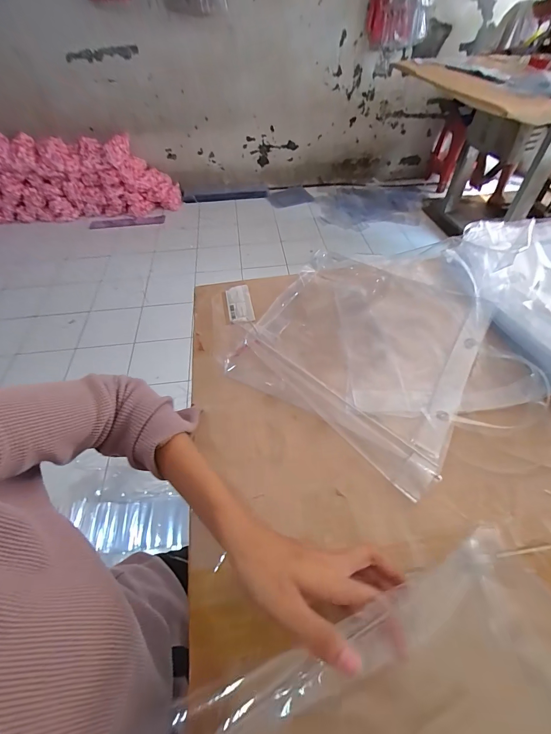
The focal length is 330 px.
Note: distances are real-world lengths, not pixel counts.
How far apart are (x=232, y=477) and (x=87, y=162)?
261.6 cm

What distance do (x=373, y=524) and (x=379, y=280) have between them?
0.356 meters

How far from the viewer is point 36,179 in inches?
84.57

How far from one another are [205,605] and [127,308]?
184.1 cm

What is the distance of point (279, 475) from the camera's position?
0.353m

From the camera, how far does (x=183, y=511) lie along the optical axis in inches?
47.31

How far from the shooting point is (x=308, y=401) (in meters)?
0.399

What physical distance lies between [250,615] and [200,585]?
5.1cm

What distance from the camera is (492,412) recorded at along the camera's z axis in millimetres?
389

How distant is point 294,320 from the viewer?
505mm

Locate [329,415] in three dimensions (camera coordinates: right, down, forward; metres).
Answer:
(0.063, 0.056, 0.386)

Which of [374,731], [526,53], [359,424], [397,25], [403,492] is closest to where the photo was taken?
[374,731]

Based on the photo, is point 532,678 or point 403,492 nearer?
point 532,678

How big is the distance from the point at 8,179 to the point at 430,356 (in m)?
2.774

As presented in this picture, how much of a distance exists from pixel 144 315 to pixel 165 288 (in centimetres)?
24.1

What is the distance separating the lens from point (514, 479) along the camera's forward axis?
340mm

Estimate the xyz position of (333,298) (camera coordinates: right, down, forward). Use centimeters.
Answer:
(8.9, -10.5, 51.1)

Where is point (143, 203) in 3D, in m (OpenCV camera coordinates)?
(-0.958, -1.189, 2.406)

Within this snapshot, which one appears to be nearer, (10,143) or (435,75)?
(435,75)

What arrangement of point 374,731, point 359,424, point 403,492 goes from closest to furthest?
point 374,731, point 403,492, point 359,424

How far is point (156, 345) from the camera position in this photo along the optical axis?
178.0cm

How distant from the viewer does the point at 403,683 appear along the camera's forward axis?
22.9cm

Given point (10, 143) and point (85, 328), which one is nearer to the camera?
point (85, 328)
